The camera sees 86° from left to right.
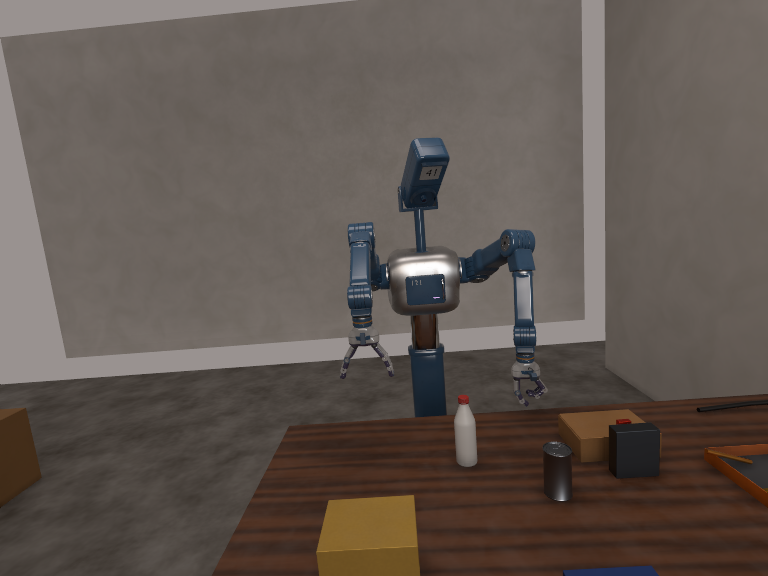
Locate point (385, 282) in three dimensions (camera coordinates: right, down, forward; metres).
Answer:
(0.006, -0.023, 1.709)

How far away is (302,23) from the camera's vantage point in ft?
16.650

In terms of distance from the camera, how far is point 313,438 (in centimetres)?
141.1

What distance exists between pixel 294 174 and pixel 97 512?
4.098 metres

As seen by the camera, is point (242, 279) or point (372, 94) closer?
point (372, 94)

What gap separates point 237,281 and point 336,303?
1371mm

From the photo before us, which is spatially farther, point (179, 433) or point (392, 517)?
point (179, 433)

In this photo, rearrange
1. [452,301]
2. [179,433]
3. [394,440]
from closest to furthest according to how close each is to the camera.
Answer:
[394,440] < [452,301] < [179,433]

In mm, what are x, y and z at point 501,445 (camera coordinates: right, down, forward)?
(362, 485, 1271)

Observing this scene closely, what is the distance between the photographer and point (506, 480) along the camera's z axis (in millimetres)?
1102

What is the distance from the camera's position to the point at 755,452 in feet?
3.645

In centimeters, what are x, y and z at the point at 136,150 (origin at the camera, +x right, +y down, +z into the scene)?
(-320.9, -178.3, 535.4)

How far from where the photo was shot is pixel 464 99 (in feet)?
16.944

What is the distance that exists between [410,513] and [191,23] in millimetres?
6177

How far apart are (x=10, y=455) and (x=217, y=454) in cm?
120.5

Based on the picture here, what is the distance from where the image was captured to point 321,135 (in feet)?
17.294

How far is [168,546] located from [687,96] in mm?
3854

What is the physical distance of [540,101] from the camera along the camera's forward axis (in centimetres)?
514.7

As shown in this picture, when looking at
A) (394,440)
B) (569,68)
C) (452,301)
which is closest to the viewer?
(394,440)

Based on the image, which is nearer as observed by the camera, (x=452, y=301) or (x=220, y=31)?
(x=452, y=301)

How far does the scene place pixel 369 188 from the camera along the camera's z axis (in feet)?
17.578

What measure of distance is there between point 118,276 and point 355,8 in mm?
4643

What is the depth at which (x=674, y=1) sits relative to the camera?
2.583 metres
